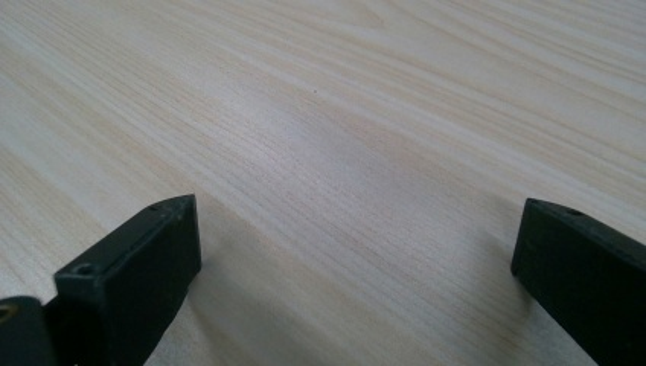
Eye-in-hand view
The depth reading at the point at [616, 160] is 11 centimetres.
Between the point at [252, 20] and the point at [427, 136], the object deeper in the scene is the point at [252, 20].
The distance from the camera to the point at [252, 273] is 10 centimetres.
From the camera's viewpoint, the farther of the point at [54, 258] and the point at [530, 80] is the point at [530, 80].
